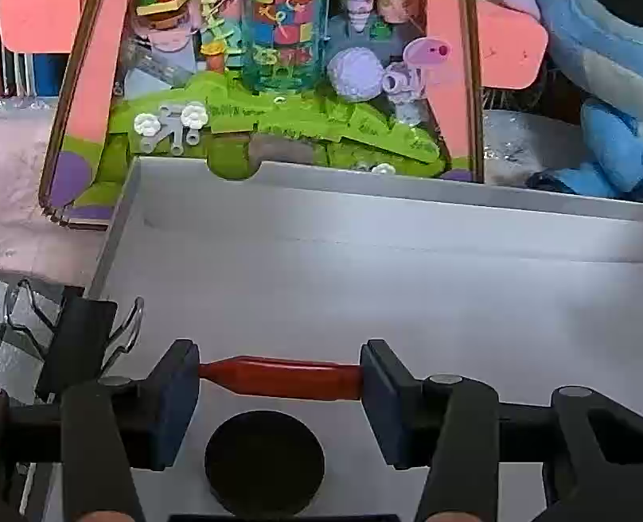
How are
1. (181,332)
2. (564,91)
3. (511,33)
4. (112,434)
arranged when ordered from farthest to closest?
(564,91)
(511,33)
(181,332)
(112,434)

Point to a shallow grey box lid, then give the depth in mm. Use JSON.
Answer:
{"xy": [446, 227], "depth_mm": 231}

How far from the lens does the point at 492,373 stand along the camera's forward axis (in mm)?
199

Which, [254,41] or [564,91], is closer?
[254,41]

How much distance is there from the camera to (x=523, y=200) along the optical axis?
0.230 meters

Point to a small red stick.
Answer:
[283, 380]

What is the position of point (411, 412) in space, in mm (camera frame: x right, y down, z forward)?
(16, 27, 101)

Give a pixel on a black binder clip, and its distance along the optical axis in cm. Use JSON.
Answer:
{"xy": [80, 347], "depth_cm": 14.7}

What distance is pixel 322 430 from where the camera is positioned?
17.6 centimetres

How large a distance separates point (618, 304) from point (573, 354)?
1.67 inches

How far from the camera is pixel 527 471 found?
0.566 ft

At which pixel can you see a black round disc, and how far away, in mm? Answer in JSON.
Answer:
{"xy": [266, 466], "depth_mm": 161}

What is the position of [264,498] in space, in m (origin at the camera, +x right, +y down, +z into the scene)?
(-0.015, 0.066, 0.155)

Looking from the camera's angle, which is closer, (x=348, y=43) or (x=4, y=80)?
(x=348, y=43)

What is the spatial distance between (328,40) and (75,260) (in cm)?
12.5

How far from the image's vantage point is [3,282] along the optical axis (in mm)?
188

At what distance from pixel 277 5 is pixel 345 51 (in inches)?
1.16

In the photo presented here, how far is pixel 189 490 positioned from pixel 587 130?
231 millimetres

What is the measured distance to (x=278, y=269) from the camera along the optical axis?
21.7 cm

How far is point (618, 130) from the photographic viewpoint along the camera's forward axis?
24.7cm

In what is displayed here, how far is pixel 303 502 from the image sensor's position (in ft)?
0.513
